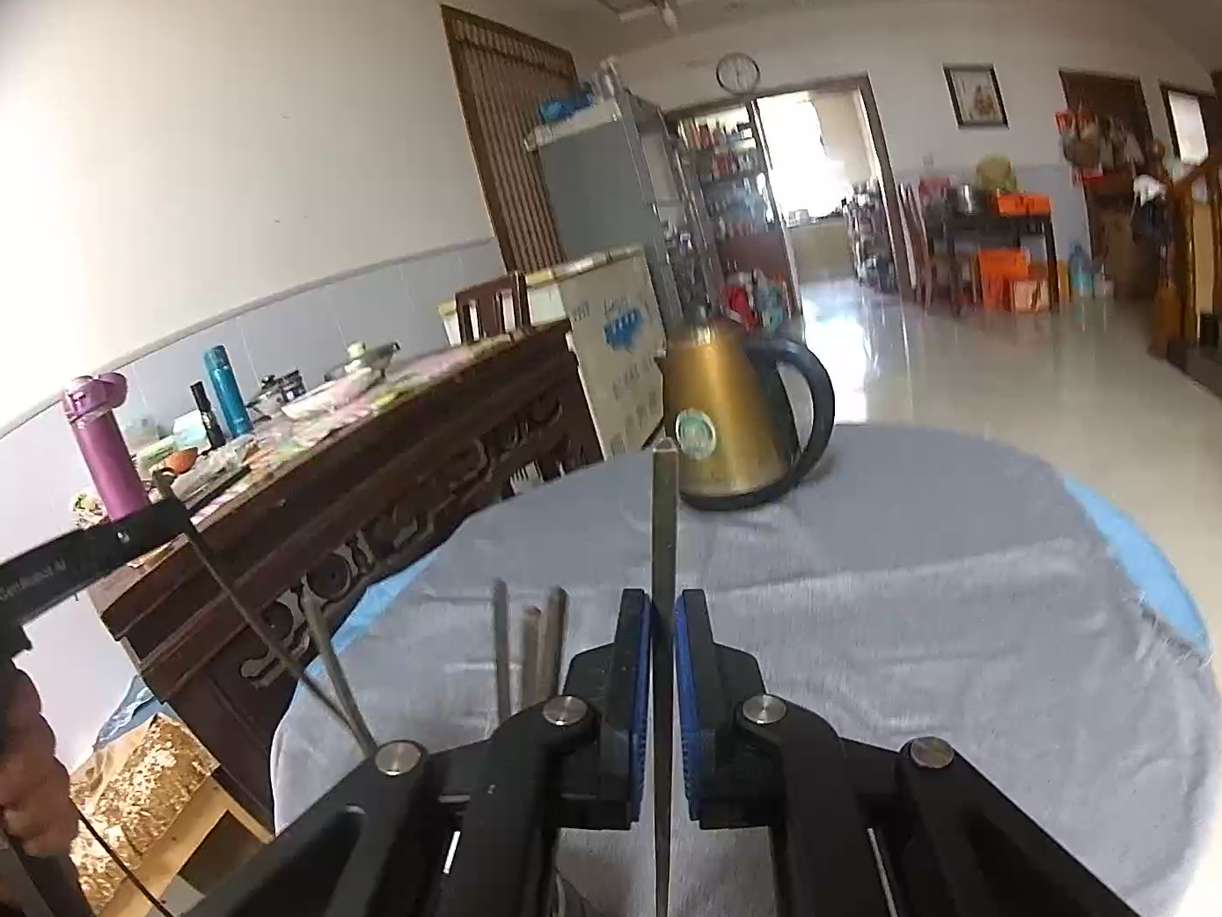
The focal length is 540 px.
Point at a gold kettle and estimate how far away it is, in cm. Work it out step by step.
Pixel: (731, 424)
Endpoints: (744, 333), (755, 506)
Span in the image = sqrt((755 - 744)^2 + (506 - 333)^2) = 173 px
True span ≈ 19.7 cm
Distance from the camera = focal length * true span / span in the image = 540 * 19.7 / 173 = 61.5 cm
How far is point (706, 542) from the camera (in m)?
0.579
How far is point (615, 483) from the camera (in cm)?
76.8
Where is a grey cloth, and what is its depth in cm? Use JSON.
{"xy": [932, 587], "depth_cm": 42.0}
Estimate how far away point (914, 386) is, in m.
2.452
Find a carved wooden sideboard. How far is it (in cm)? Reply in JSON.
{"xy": [384, 487], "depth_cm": 66.7}
